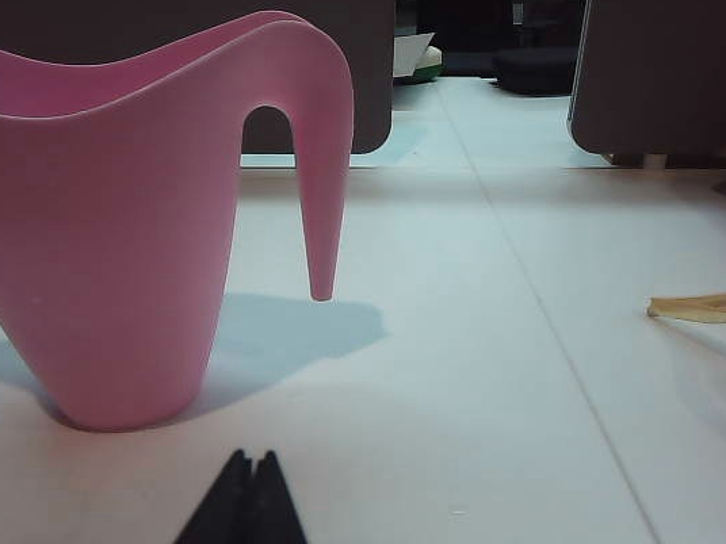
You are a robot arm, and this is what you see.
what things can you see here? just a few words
pink pitcher, white tabletop, dark dividers, gripper tips, a tan object at the edge
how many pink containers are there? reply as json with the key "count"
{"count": 1}
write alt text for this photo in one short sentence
a pink plastic pitcher with a drooping handle stands on a white table in front of dark dividers.
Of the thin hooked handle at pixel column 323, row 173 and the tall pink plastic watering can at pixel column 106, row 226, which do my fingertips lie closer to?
the tall pink plastic watering can
